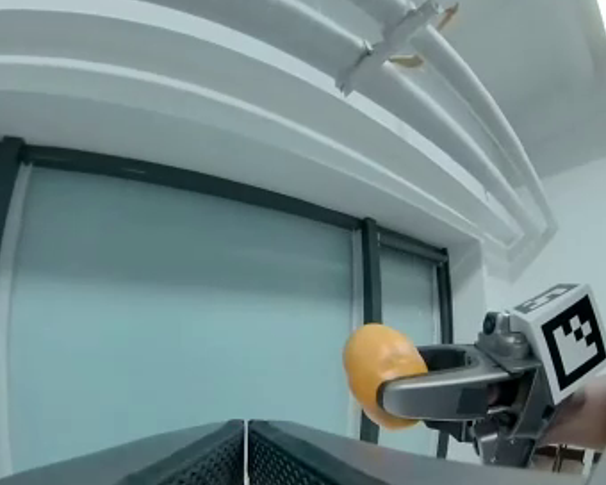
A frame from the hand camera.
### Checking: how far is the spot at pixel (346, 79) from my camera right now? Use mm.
It's roughly 913 mm from the lens.

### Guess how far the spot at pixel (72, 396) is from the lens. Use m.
Looks like 0.596 m.

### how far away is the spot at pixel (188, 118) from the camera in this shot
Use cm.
The depth is 77.0 cm.

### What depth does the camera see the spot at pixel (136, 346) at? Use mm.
I'd say 782 mm.

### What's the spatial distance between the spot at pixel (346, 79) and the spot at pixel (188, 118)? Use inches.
21.9 in or so.

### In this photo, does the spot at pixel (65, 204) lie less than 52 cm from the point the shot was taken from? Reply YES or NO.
NO

